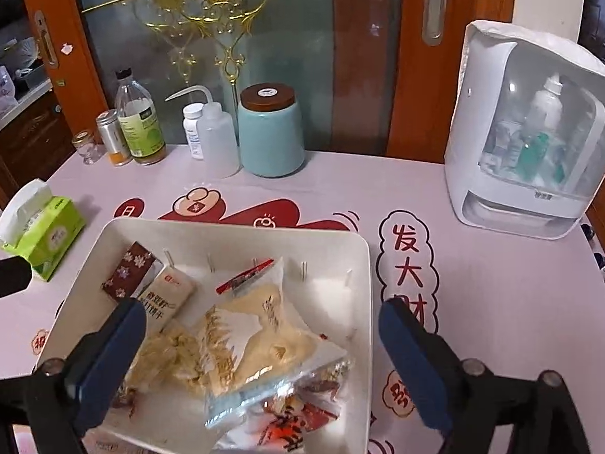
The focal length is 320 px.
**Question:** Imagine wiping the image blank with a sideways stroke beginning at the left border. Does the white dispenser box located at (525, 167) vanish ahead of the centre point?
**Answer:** No.

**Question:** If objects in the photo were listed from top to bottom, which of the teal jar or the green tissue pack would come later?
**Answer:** The green tissue pack.

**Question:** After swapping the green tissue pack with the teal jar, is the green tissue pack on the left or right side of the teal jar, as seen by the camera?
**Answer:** Right.

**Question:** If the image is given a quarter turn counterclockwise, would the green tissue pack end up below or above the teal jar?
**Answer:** Below.

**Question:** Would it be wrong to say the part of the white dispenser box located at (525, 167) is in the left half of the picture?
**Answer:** Yes.

